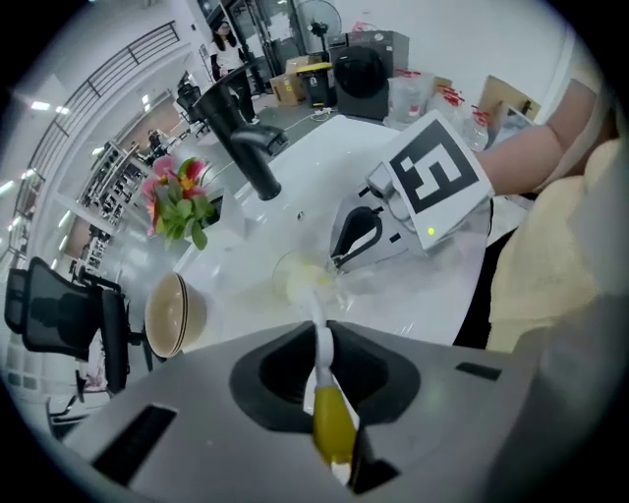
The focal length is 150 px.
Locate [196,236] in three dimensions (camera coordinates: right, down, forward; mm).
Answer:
(-132, -15, 136)

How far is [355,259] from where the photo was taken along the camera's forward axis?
18.3cm

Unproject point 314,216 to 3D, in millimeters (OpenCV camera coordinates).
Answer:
(-3, -51, 223)

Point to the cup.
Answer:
(299,281)

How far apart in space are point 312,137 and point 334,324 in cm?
37.0

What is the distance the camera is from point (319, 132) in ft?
0.977

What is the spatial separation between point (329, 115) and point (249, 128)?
1828mm

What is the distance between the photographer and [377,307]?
0.520 feet

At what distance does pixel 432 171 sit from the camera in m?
0.079

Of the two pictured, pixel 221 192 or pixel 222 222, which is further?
pixel 221 192

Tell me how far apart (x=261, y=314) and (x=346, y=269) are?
0.415 feet

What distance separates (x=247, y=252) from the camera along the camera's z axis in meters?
0.216

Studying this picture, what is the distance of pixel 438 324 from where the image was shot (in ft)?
0.423

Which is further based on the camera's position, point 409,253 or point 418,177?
point 409,253

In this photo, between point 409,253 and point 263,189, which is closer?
point 409,253

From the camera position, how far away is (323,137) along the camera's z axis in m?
0.289

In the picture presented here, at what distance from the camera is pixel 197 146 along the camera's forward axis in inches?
75.55

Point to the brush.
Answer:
(333,430)

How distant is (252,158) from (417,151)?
196 mm
